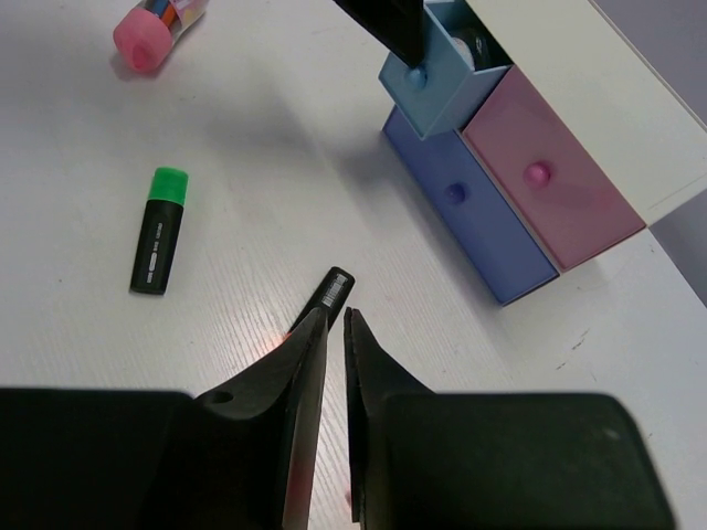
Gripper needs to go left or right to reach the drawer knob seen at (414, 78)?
right
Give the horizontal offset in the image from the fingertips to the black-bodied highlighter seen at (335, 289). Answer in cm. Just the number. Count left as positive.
+1.0
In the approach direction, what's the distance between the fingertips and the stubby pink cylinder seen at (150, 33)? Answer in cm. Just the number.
31.9
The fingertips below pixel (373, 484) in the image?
no
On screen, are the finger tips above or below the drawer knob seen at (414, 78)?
below
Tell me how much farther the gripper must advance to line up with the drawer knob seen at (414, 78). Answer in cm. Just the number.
23.8
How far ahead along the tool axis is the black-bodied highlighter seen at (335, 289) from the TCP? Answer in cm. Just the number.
13.0
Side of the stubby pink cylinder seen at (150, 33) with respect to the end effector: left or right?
left
